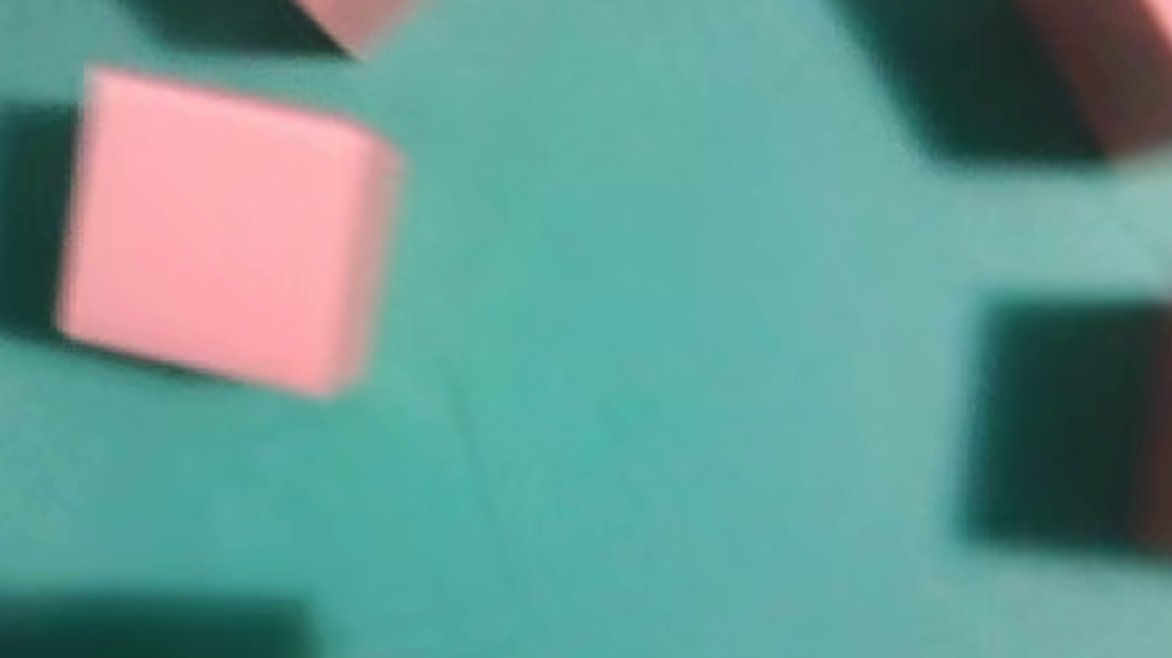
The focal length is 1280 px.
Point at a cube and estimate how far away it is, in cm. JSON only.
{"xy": [228, 215], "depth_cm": 14.1}
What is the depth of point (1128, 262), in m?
0.159
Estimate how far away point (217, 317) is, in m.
0.142
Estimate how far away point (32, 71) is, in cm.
17.3
